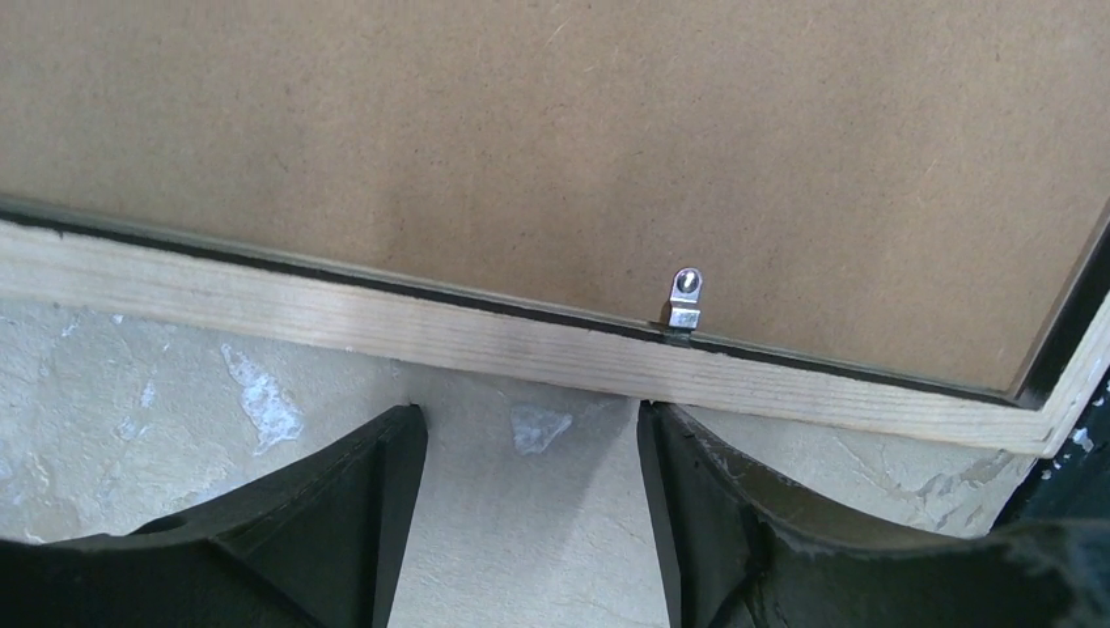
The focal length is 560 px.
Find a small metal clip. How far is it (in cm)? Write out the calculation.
Position in the image: (680, 310)
Opposite edges: (674, 342), (692, 269)
Apparent size = sqrt((692 - 674)**2 + (342 - 269)**2) = 75 px
Actual size ~ 2.1 cm
Depth = focal length * actual size / apparent size = 560 * 2.1 / 75 = 15.7 cm
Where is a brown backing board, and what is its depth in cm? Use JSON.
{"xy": [541, 151], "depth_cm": 12.9}
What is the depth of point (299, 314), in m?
0.129
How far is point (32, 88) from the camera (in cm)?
10.9
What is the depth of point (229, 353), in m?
0.136
